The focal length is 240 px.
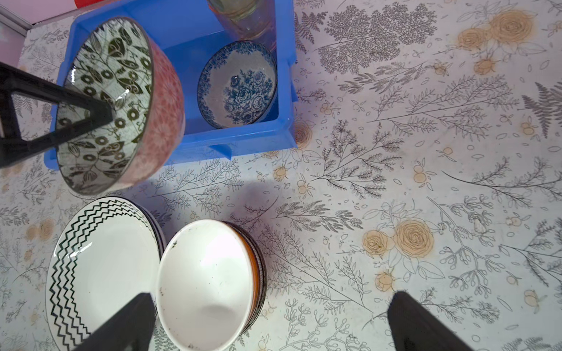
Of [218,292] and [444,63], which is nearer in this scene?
[218,292]

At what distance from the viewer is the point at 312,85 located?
13.93 inches

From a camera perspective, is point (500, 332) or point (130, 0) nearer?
point (500, 332)

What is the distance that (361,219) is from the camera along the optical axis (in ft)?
0.99

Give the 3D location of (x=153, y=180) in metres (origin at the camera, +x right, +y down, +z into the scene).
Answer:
(-0.213, 0.007, 0.398)

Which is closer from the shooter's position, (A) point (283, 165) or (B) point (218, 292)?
(B) point (218, 292)

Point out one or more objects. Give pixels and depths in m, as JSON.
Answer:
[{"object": "blue flower bowl", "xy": [239, 85], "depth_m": 0.360}]

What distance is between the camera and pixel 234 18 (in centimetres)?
29.7

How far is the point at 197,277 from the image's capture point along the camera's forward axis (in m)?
0.29

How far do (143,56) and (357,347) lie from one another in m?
0.34

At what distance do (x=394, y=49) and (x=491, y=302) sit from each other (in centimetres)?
29.4

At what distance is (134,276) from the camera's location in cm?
35.3

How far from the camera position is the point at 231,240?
0.28 meters

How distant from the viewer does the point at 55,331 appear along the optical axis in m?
0.33

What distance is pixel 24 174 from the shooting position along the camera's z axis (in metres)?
0.49

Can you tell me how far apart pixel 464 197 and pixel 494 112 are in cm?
9.9

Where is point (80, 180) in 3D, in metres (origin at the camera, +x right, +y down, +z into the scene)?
(-0.147, 0.003, 0.173)

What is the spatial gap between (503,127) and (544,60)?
0.286 feet
